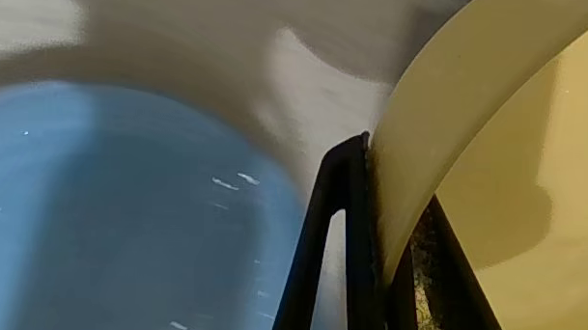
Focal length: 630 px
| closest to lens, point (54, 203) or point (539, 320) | point (539, 320) |
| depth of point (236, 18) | 280 millimetres |
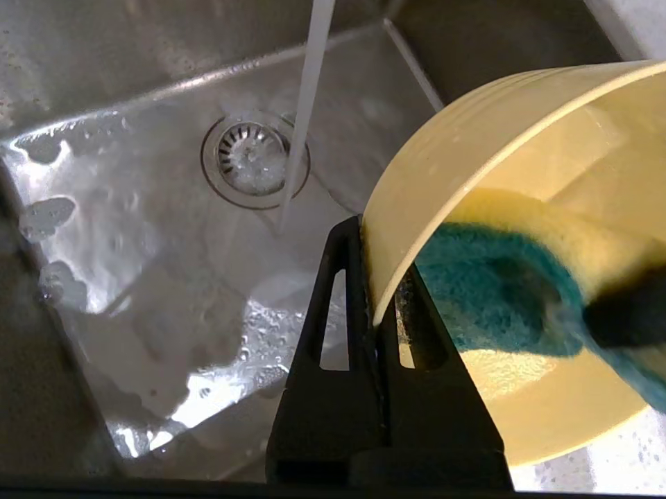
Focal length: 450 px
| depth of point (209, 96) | 489 millimetres |
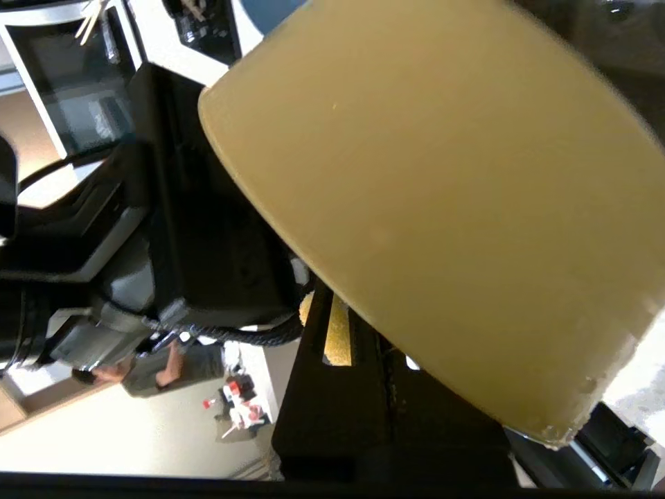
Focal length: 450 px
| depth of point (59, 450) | 3341 millimetres |
